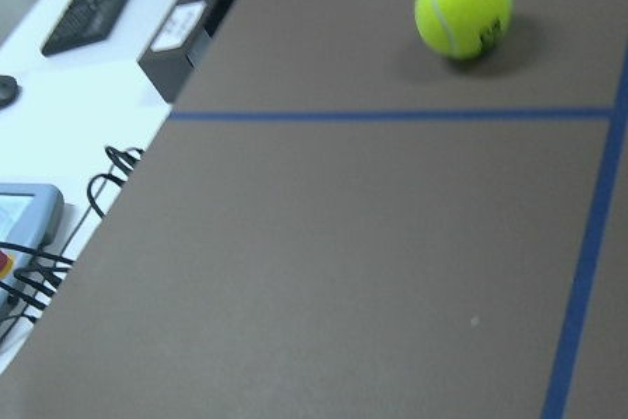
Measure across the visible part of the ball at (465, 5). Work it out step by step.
Actual size ≈ 7.5 cm
Opposite edges: (415, 5), (510, 5)
Size in the image = 510 - 415 = 95 px
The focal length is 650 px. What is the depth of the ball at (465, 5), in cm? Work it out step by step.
Depth = focal length × actual size / size in the image = 650 × 7.5 / 95 = 51.3 cm
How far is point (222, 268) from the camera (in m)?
0.52
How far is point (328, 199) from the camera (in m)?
0.52
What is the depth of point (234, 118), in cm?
64.7
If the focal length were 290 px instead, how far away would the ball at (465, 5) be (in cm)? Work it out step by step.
Depth = focal length × actual size / size in the image = 290 × 7.5 / 95 = 22.9 cm
